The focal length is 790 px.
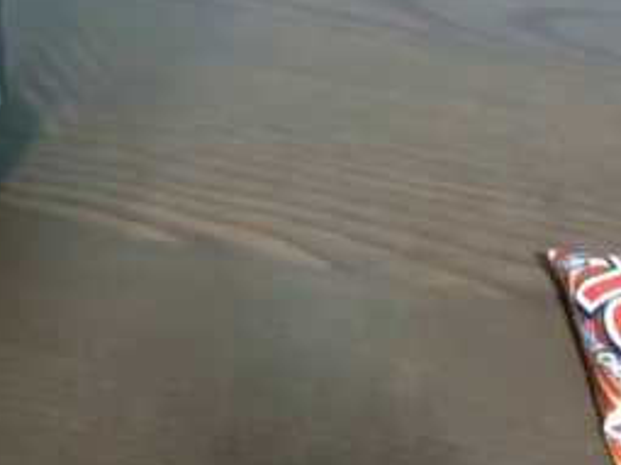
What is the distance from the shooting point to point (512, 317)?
310 millimetres

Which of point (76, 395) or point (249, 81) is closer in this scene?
point (76, 395)

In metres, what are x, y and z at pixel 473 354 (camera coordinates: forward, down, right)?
(0.296, 0.046, 0.062)

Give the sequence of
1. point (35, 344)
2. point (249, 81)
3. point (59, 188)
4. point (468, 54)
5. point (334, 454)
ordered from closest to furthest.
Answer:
point (334, 454) → point (35, 344) → point (59, 188) → point (249, 81) → point (468, 54)

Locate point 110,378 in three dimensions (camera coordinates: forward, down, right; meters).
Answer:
(0.279, 0.051, -0.069)

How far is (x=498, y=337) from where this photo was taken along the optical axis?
0.30 m

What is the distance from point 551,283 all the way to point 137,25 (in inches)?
10.87

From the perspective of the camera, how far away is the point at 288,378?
283 mm

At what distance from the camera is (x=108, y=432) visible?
0.865ft

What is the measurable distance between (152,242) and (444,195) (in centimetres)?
13.2

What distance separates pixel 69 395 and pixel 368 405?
0.336 ft

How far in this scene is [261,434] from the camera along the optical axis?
266 mm

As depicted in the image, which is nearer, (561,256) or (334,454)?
(334,454)

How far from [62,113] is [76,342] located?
0.14 meters

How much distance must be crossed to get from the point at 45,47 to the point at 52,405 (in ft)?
0.77

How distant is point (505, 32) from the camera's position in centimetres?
48.0

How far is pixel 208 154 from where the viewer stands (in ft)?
1.23

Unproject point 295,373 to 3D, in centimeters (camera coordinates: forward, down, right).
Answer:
(28.5, 5.1, -0.5)

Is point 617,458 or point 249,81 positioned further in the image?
point 249,81

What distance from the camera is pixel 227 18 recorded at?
0.47 m

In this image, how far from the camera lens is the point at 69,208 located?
341 millimetres

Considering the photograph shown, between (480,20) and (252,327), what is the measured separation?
0.936 ft

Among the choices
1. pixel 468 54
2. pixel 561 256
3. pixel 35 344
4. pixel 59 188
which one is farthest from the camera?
pixel 468 54
